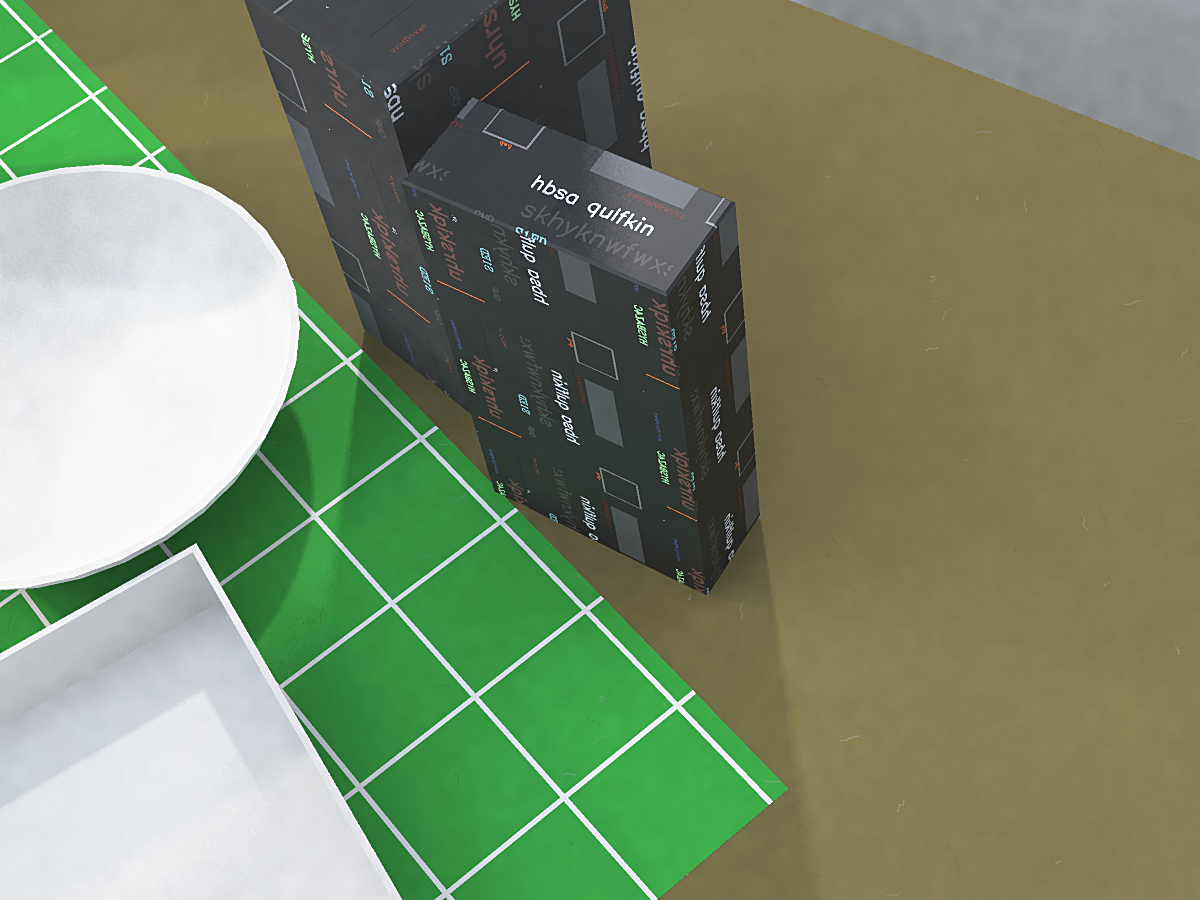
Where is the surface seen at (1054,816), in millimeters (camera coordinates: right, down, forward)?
(140, 113, 579)

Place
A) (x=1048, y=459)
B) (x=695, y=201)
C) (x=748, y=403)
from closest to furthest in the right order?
(x=695, y=201) < (x=748, y=403) < (x=1048, y=459)

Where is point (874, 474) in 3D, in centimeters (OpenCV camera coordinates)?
(9.5, 0.8, 65.2)

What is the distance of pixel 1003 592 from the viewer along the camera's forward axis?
2.040ft

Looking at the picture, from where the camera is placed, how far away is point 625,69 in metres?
0.620

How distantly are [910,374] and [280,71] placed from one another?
245mm

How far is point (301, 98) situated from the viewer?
0.591m

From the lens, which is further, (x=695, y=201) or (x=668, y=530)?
(x=668, y=530)

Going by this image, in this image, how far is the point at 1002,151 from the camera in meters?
0.723

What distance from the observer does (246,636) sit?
0.602 meters

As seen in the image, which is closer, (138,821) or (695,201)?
(695,201)

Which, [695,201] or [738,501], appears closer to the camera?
[695,201]

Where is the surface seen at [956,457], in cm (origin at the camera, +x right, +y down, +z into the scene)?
(12.3, 0.3, 65.2)

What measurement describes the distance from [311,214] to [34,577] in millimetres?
192

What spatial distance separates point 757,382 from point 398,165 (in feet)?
0.565

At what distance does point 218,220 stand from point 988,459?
11.57 inches

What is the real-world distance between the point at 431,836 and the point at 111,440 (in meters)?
0.201

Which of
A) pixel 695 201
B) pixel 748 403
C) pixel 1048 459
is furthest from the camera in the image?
pixel 1048 459

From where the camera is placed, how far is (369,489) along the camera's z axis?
2.203 ft

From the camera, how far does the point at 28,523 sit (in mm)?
674

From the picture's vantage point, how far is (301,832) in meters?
0.600

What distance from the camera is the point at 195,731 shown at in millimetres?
624

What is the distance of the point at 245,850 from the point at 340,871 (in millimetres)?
32
